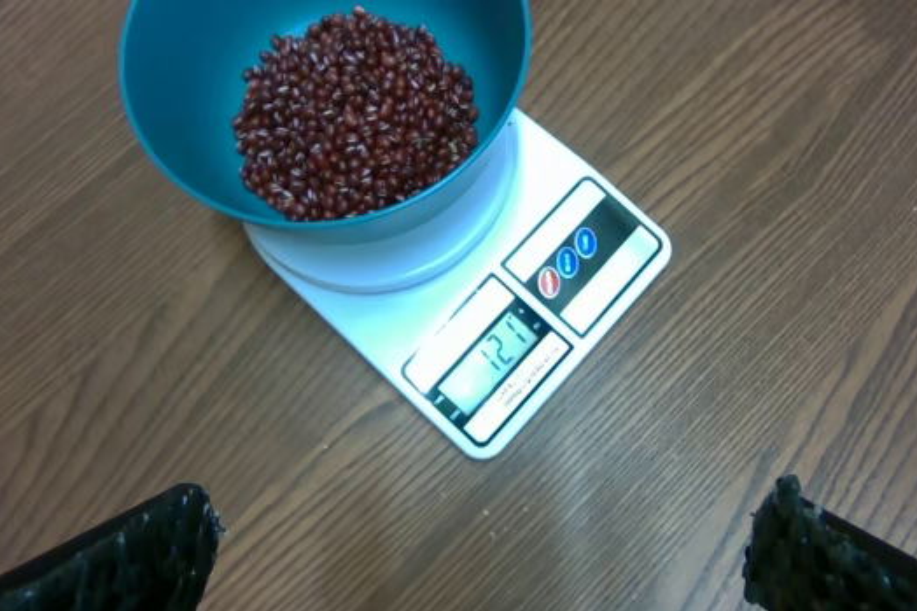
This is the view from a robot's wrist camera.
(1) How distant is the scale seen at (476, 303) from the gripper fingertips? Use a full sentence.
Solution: From the fingertips, the distance to the scale seen at (476, 303) comes to 19.1 centimetres.
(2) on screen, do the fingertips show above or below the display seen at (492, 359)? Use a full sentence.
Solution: The fingertips appear below the display seen at (492, 359) in the frame.
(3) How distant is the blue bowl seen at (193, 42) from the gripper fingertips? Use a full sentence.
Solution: From the fingertips, the distance to the blue bowl seen at (193, 42) comes to 26.8 centimetres.
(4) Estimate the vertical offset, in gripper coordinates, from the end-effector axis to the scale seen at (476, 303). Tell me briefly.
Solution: Move 4.6 centimetres down.
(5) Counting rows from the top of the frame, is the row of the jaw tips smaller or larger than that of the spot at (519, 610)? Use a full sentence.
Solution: The row number is smaller for the jaw tips.
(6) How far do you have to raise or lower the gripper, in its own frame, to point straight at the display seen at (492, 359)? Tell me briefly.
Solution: The gripper should go 6.9 centimetres down.
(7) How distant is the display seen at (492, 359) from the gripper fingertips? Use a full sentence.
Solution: From the fingertips, the distance to the display seen at (492, 359) comes to 18.4 centimetres.
